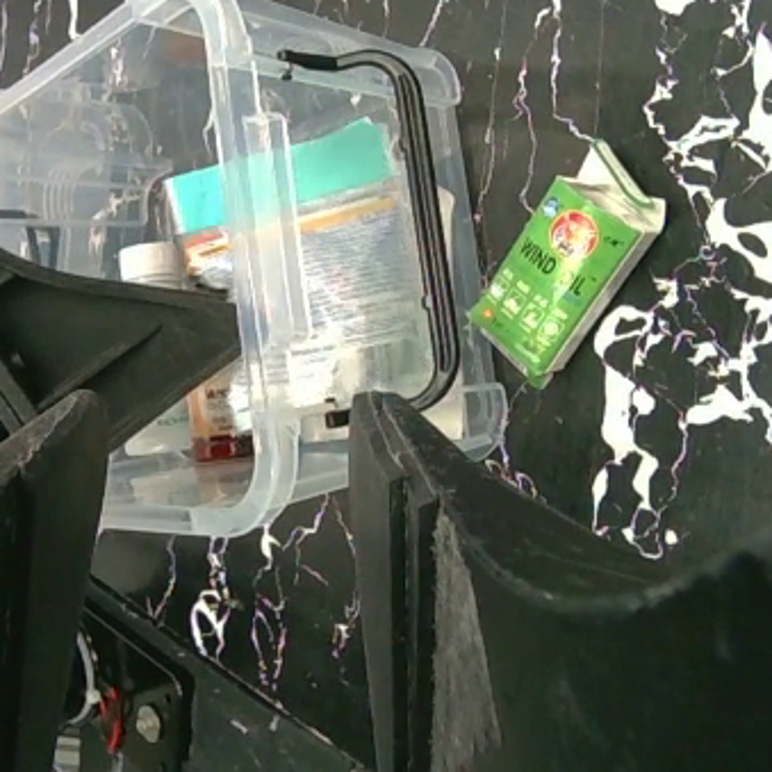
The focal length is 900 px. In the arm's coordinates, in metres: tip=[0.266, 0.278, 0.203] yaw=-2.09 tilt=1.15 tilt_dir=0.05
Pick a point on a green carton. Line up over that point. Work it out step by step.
Green carton: at (595, 224)
Spot straight below the gripper: (704, 360)
Error right in the image ~ -0.022 m
Error up in the image ~ 0.041 m
Image right, in the arm's axes = (cos(yaw), sin(yaw)) = (cos(-2.09), sin(-2.09)) = (-0.496, -0.868)
Image up, in the arm's axes = (-sin(yaw), cos(yaw)) = (0.868, -0.496)
Move = error right * image right + error up * image up = -0.022 * (-0.496, -0.868) + 0.041 * (0.868, -0.496) = (0.046, -0.001) m
New position = tip + move = (0.266, 0.278) + (0.046, -0.001) = (0.312, 0.277) m
Length of the move = sqrt(0.046**2 + (-0.001)**2) = 0.046 m
Lined up before moving (within 0.02 m)? 0.046 >= 0.02, so no
